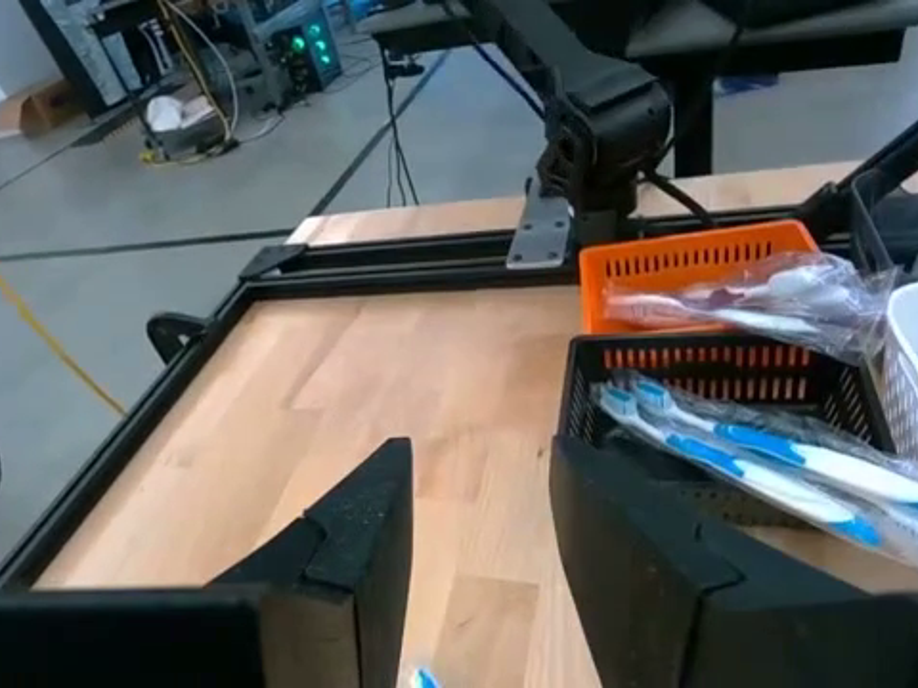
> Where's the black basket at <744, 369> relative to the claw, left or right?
Right
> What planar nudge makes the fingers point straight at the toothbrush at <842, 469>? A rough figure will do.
17 centimeters right; 8 centimeters down
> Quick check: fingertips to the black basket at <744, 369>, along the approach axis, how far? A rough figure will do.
24 centimeters
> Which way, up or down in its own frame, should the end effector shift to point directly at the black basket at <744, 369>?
Down
